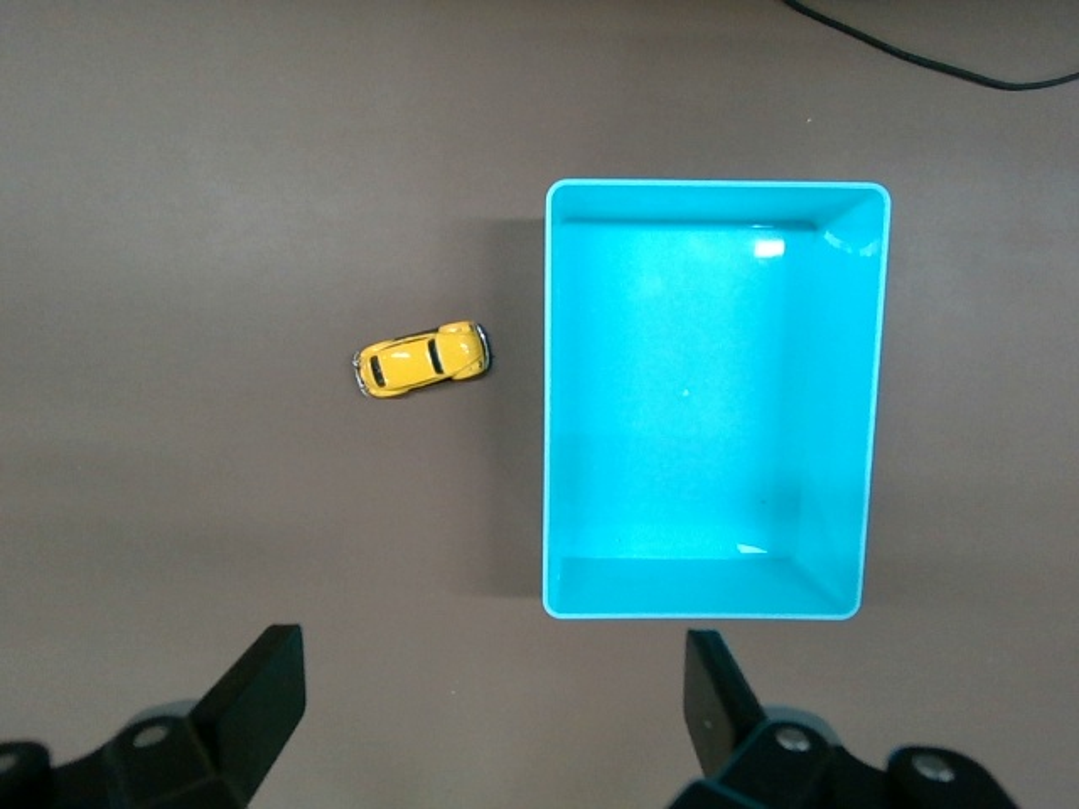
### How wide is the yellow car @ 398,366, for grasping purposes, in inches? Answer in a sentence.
The estimated width of the yellow car @ 398,366 is 1.7 in.

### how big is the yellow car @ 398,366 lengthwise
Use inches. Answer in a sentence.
From one end to the other, the yellow car @ 398,366 is roughly 4.5 in.

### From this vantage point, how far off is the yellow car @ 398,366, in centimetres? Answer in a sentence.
The camera sees the yellow car @ 398,366 at a depth of 53.5 cm.

